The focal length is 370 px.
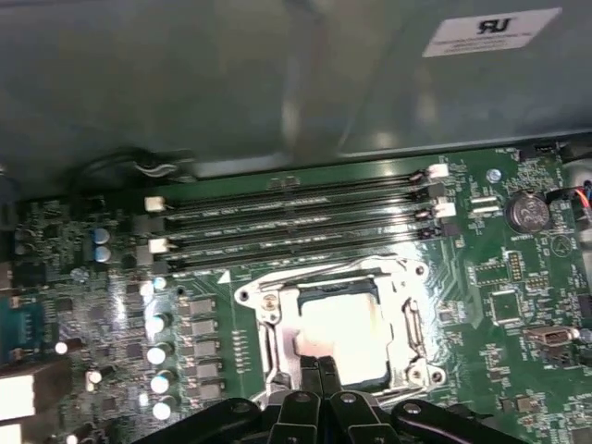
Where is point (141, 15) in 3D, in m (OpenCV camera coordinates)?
(-0.033, -0.045, 0.077)

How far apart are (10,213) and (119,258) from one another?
0.05 meters

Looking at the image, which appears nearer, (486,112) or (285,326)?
(486,112)

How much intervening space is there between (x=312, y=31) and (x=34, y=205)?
176 millimetres

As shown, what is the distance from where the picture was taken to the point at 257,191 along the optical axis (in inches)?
7.70

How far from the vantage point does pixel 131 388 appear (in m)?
0.18

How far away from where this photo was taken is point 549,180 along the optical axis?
208 mm

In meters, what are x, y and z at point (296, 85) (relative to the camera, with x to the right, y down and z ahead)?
(0.000, -0.044, 0.114)

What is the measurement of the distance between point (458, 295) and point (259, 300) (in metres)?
0.11

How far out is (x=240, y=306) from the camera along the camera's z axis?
0.619ft

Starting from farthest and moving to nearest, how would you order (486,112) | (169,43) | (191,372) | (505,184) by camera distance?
(505,184)
(191,372)
(486,112)
(169,43)

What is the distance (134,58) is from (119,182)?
0.10 metres

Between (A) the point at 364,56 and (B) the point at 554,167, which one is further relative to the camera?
(B) the point at 554,167

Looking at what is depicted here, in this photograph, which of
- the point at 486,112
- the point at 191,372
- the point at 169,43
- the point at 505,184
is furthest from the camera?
the point at 505,184

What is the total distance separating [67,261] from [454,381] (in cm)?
21.1

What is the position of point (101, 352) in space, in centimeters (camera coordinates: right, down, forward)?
(-9.7, 6.3, 18.1)

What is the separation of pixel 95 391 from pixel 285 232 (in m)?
0.12

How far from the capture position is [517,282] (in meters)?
0.20

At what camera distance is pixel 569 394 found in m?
0.20

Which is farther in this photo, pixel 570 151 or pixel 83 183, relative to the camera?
pixel 570 151

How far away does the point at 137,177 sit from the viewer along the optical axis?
0.590 feet

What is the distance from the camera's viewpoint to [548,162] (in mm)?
209

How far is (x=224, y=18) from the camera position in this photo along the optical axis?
8.1cm
